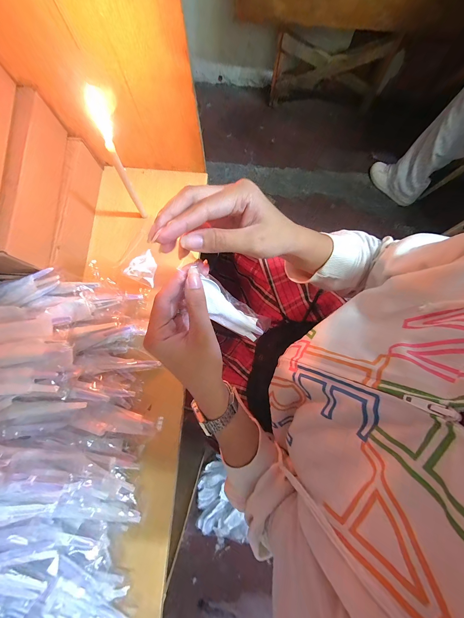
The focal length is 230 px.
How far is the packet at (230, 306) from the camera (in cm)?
28.7
